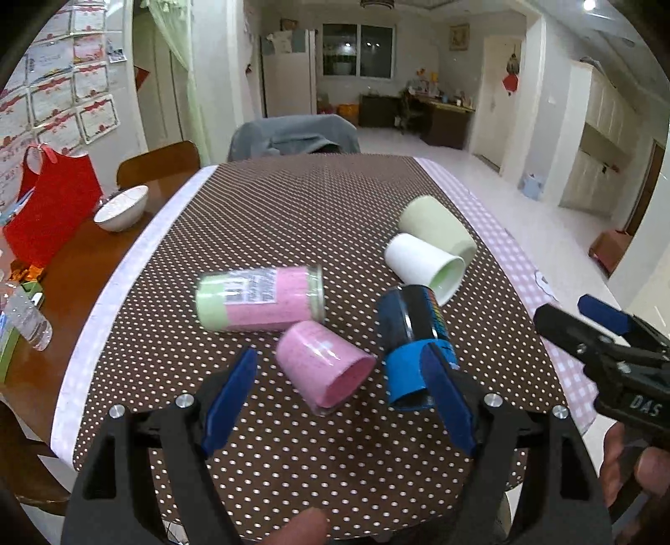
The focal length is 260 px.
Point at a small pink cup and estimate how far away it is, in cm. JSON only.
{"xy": [324, 366], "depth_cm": 19.3}
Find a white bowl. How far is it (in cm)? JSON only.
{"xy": [122, 212], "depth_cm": 41.6}
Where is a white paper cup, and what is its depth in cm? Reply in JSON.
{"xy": [417, 262], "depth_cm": 28.4}
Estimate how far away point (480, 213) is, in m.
0.487
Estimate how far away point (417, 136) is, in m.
3.715
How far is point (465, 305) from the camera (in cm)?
30.7
